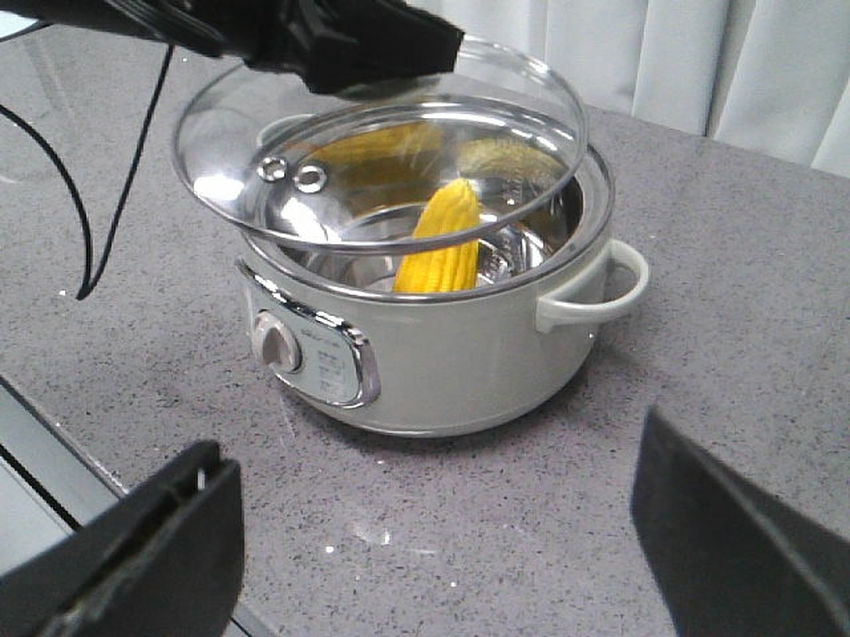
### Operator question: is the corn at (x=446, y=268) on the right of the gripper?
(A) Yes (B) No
(A)

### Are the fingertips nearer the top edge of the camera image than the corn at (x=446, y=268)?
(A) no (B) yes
(A)

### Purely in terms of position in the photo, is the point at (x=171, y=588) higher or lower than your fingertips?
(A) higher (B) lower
(B)

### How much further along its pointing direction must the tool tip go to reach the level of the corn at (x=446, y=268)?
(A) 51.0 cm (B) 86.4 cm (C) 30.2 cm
(C)

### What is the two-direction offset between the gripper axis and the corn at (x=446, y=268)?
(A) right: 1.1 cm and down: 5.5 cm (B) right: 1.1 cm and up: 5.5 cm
(A)

